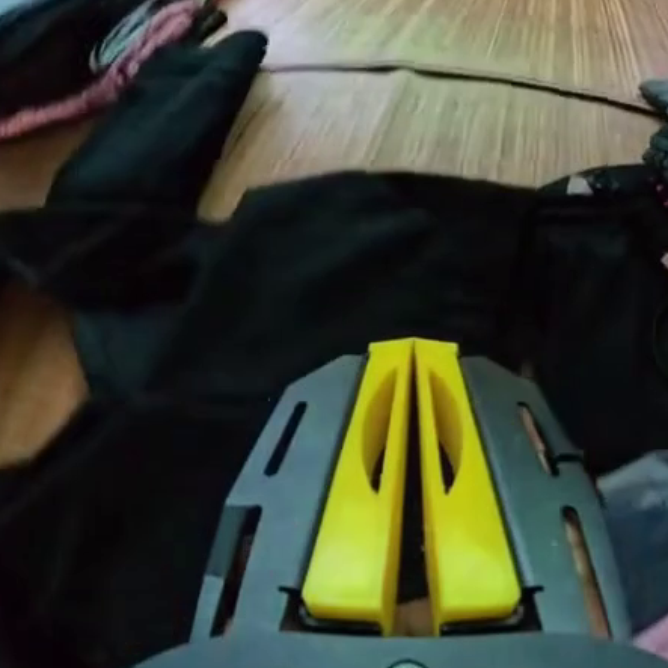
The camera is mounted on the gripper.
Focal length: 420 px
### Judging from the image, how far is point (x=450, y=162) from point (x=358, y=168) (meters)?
Around 0.115 m

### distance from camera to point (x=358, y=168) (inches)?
Around 20.1 in

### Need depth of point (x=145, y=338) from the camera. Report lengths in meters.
Around 0.431 m

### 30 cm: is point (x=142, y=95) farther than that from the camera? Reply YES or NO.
YES

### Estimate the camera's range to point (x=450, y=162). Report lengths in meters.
Around 0.485 m

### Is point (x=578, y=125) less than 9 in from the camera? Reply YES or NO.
NO

